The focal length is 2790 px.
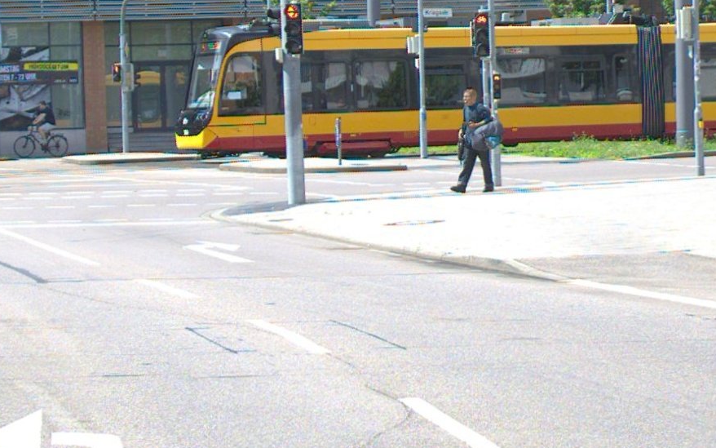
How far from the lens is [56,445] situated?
42.8 ft

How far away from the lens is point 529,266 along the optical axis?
27487 mm

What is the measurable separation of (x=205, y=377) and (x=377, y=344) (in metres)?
2.53

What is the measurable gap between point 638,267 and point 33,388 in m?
11.9

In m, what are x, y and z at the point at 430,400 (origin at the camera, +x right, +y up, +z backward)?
(0.39, -0.93, -14.94)

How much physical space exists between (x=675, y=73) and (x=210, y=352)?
189ft

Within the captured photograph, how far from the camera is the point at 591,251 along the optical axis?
28764 mm

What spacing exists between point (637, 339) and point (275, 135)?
5136 centimetres

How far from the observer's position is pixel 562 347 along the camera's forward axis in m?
18.5

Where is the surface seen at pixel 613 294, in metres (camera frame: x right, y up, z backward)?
(2.20, -0.60, -24.10)

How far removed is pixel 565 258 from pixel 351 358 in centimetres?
1071

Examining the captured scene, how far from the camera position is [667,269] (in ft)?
87.5

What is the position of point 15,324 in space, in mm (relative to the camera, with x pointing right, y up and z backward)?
(-2541, -741, -20832)

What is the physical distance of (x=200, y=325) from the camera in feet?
67.8

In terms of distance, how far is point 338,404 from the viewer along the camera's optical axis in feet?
48.6

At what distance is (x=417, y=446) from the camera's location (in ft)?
42.0

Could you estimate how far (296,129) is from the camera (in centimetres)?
7022

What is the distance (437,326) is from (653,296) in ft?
12.8
